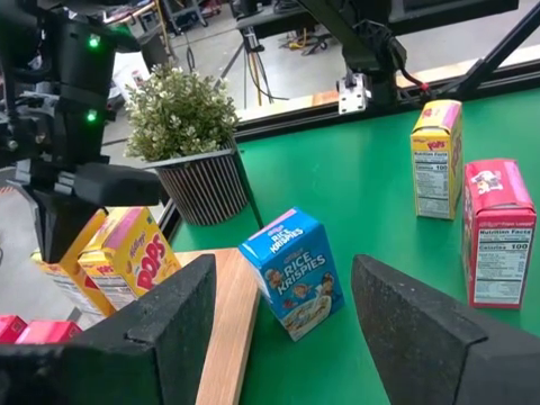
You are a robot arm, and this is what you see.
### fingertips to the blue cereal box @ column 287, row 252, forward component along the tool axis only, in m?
0.193

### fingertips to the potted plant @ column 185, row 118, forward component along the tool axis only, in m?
0.404

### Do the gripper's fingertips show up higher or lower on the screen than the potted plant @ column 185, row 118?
lower

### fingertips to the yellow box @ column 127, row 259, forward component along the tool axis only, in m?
0.198

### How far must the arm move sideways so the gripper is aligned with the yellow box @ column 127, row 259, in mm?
left 124

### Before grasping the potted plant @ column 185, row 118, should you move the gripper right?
no

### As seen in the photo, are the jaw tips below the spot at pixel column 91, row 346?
no

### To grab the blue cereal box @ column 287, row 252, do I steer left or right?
right

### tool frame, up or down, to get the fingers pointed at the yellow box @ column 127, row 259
down

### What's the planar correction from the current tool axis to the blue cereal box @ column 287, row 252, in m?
right 0.021, down 0.093

